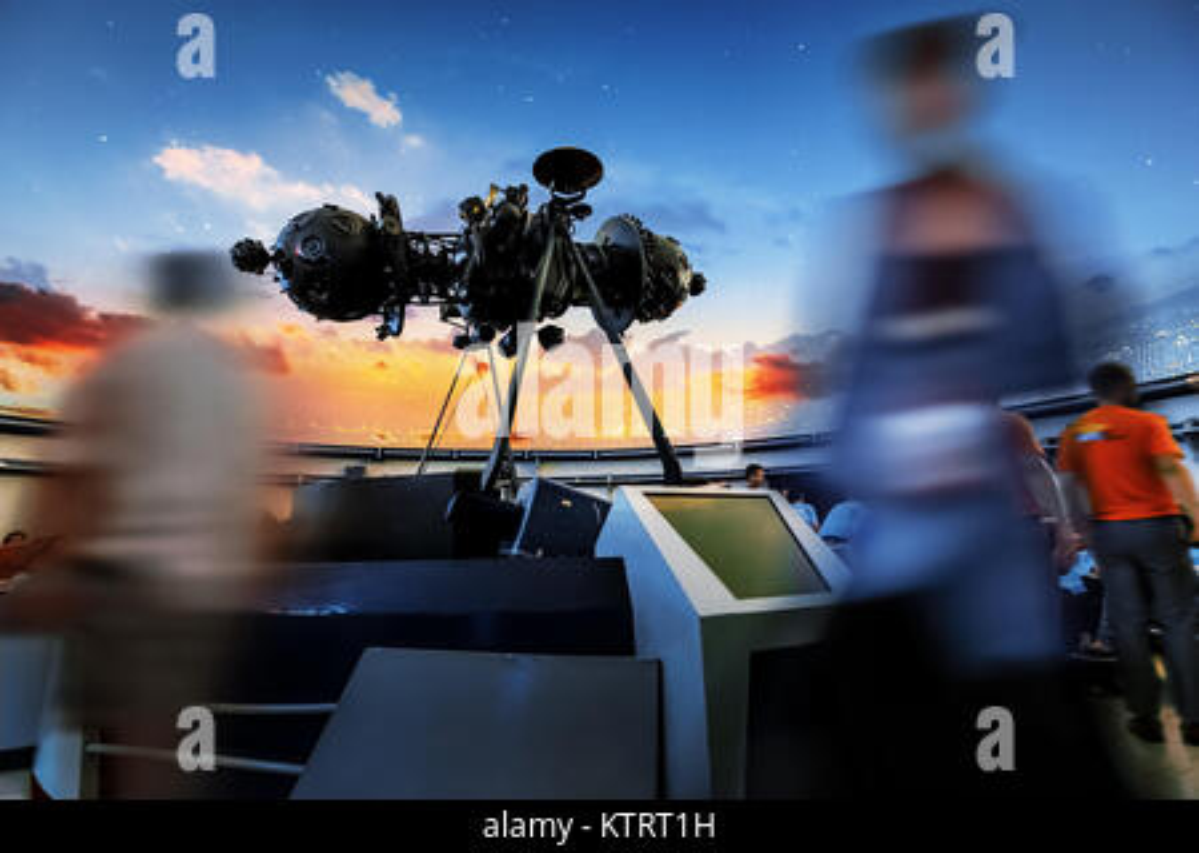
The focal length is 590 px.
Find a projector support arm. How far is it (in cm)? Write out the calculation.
Location: (630, 377)
Edge pixels: (571, 243), (680, 483)
Size in the image = sqrt((680 - 571)^2 + (483 - 243)^2) = 264 px
True size: about 142.3 cm
Distance from the camera = focal length * true size / size in the image = 590 * 142.3 / 264 = 318.0 cm
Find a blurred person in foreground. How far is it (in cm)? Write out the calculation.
Location: (949, 462)
Edge pixels: (933, 25), (960, 793)
Size in the image = sqrt((960 - 933)^2 + (793 - 25)^2) = 768 px
True size: about 174.5 cm
Distance from the camera = focal length * true size / size in the image = 590 * 174.5 / 768 = 134.1 cm
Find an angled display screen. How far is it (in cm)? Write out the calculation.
Location: (742, 542)
Edge pixels: (648, 494), (827, 590)
Size in the image = sqrt((827 - 648)^2 + (590 - 494)^2) = 203 px
True size: about 66.8 cm
Distance from the camera = focal length * true size / size in the image = 590 * 66.8 / 203 = 194.1 cm
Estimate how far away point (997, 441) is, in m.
1.33
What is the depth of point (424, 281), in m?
3.97
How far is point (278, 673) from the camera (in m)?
1.94
